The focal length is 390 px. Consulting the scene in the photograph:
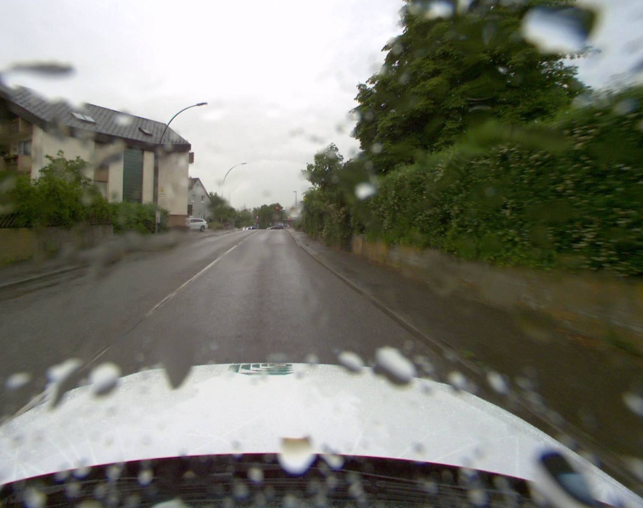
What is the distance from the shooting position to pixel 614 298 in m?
4.94

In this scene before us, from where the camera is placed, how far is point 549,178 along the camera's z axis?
18.1 ft

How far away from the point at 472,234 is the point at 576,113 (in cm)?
276

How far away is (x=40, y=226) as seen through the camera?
12.0m

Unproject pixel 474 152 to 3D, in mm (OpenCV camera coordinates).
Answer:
(2561, -1754, 7195)

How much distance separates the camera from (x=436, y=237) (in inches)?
351

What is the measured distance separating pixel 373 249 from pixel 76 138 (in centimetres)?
2428

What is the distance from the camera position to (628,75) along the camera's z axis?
14.8ft

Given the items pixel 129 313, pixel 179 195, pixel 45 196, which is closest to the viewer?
pixel 129 313

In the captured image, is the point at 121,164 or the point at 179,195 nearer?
the point at 121,164

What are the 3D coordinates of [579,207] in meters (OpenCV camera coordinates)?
(2.90, -0.56, 5.09)

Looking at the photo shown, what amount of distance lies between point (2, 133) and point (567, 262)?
107ft

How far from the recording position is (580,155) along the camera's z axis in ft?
16.3

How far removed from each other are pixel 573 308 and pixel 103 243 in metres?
17.3

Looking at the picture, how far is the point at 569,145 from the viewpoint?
16.5 ft

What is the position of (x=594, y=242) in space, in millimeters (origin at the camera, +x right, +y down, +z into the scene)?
(3038, -162, 5109)

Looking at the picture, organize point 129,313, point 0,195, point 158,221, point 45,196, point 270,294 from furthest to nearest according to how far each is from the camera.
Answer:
point 158,221 → point 45,196 → point 0,195 → point 270,294 → point 129,313

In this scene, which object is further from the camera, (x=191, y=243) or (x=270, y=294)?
(x=191, y=243)

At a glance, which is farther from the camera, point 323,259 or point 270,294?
point 323,259

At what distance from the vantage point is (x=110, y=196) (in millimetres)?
28423

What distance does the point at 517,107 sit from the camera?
46.8 ft

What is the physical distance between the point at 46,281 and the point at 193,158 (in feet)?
104

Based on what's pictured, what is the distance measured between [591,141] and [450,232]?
11.3 ft
